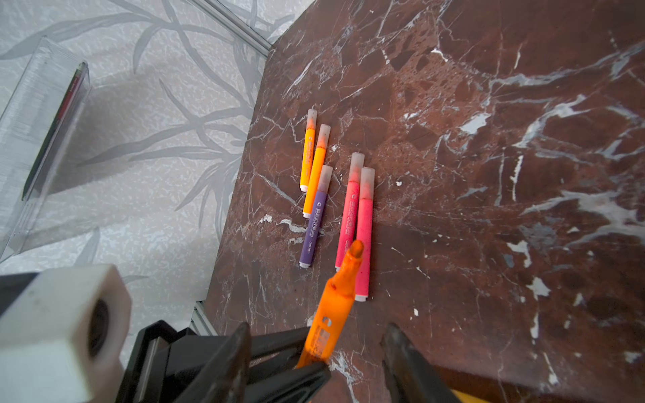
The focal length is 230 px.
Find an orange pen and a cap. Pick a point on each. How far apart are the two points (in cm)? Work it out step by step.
Orange pen: at (339, 294), depth ≈ 10.7 cm
Cap: at (357, 157), depth ≈ 27.4 cm
Gap in the image plane ≈ 10.1 cm
Depth gap = 27.4 − 10.7 = 16.7 cm
Straight-line distance = √(gap in the image plane² + depth gap²) = √(10.1² + 16.7²) = 19.5 cm
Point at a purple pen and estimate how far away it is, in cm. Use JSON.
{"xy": [326, 172], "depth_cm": 31.5}
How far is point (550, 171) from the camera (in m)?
0.151
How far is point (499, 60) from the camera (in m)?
0.191
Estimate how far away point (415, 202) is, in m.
0.217
